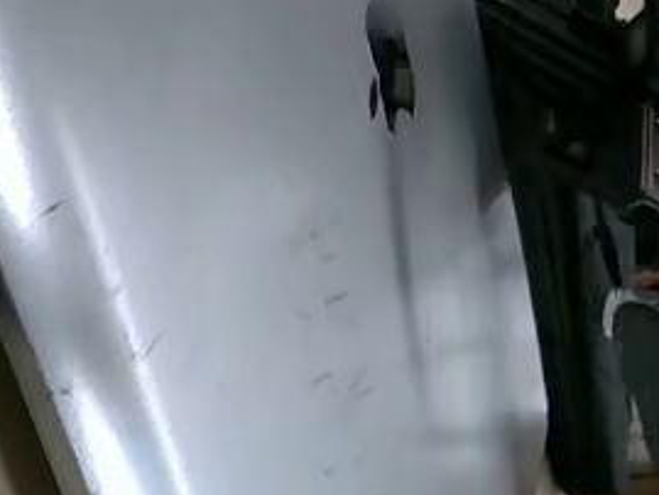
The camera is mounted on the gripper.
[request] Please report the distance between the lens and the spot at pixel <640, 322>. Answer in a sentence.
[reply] I'd say 0.104 m.
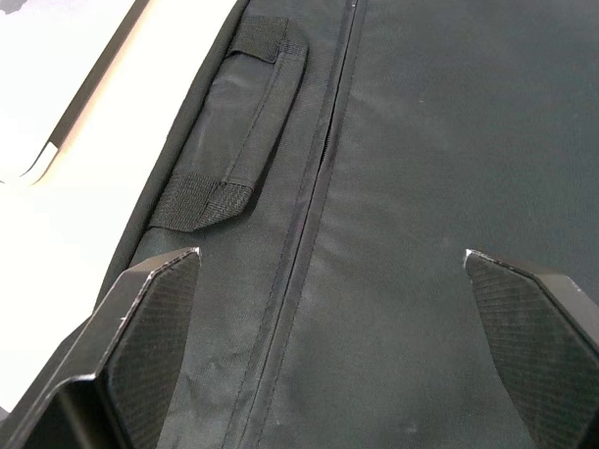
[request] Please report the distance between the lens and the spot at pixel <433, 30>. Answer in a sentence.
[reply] I'd say 0.263 m.
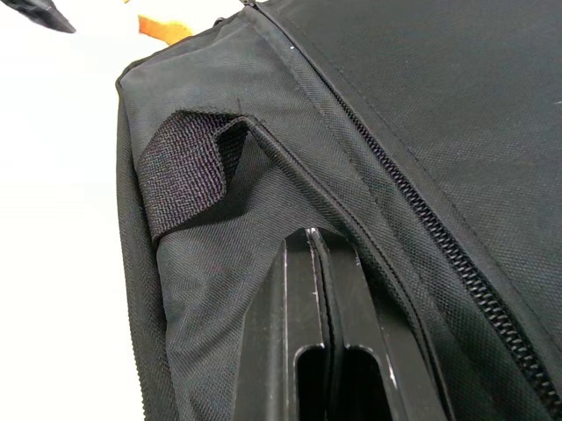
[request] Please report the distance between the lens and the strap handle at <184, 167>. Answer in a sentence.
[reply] I'd say 0.117 m.
